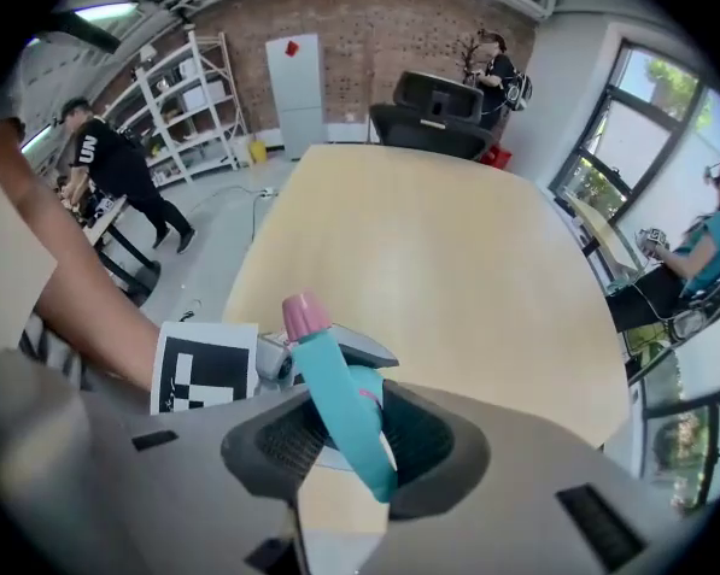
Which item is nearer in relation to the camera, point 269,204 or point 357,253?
point 357,253

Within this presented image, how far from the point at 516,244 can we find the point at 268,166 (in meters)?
2.817

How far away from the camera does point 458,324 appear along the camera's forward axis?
0.917ft

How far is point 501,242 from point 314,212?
458 millimetres

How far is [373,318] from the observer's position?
0.911 feet

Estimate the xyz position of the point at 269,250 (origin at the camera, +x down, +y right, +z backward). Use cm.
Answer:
(-7.4, -17.8, -33.3)

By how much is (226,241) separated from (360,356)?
70.59 inches

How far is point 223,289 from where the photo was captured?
1.185m

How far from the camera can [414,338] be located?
265mm

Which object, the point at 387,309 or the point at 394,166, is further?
the point at 394,166

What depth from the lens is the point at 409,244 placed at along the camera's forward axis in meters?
0.356

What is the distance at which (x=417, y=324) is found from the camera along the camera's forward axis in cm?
27.6

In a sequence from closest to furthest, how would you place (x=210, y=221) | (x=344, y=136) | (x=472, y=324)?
1. (x=472, y=324)
2. (x=210, y=221)
3. (x=344, y=136)

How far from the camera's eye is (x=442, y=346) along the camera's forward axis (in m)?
0.260

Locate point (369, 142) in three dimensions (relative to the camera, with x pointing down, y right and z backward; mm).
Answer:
(-2049, 138, -2194)

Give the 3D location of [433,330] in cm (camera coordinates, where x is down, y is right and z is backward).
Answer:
(6.8, 11.7, -27.2)

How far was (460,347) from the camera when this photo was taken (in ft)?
0.855

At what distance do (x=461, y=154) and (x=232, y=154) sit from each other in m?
2.793

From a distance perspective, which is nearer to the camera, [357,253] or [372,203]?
[357,253]

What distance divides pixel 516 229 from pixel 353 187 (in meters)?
0.475

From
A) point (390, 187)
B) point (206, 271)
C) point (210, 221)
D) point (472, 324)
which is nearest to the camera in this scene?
point (472, 324)

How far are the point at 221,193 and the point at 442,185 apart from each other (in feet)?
8.175

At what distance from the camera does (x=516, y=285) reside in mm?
325
